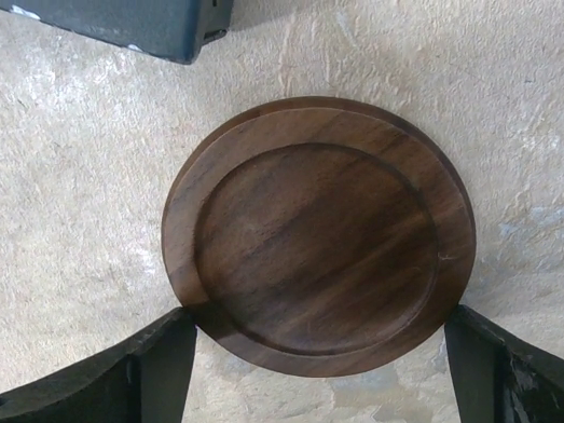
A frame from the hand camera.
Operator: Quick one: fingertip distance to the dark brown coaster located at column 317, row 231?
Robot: 3.2 cm.
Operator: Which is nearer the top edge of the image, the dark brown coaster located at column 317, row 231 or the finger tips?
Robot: The dark brown coaster located at column 317, row 231.
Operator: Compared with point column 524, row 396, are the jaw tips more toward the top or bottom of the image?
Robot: Top.
